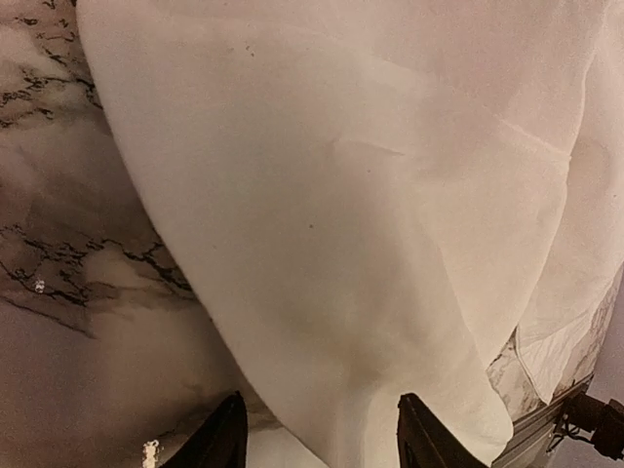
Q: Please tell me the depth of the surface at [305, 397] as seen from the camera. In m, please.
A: 0.101 m
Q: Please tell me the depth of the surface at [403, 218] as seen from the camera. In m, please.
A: 0.102 m
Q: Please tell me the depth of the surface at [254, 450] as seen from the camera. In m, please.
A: 0.100 m
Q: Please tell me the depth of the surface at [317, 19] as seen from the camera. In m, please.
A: 0.082 m
